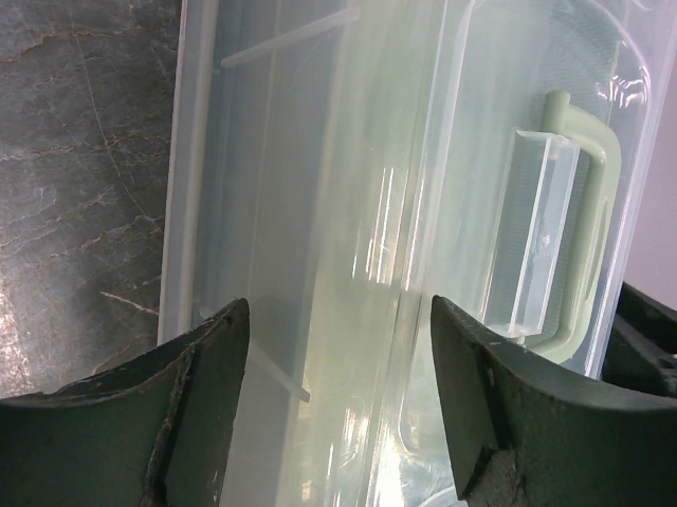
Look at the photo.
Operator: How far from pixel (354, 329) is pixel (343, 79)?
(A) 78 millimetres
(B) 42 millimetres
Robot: (A)
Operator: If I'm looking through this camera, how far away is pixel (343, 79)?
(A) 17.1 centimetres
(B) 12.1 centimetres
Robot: (B)
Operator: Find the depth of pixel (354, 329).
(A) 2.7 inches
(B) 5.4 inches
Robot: (B)
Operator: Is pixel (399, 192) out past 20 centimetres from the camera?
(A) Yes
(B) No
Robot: (B)
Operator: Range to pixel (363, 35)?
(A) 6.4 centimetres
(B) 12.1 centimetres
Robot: (B)
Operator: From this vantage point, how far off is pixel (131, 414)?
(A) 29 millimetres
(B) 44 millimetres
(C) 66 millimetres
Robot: (C)
